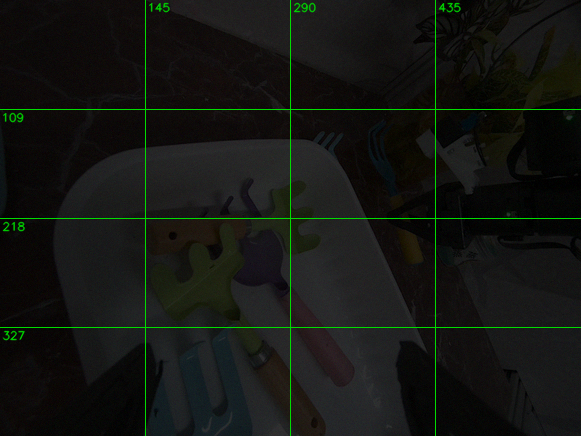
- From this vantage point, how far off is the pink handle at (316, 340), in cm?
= 24.0
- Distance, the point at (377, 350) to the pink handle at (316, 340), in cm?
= 10.0
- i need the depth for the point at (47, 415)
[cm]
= 12.7
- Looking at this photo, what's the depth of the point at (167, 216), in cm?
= 19.9
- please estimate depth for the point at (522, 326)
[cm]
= 59.0
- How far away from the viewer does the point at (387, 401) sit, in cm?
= 28.8
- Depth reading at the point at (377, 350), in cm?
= 29.4
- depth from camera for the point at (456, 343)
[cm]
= 46.9
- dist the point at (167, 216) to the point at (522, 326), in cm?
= 77.4
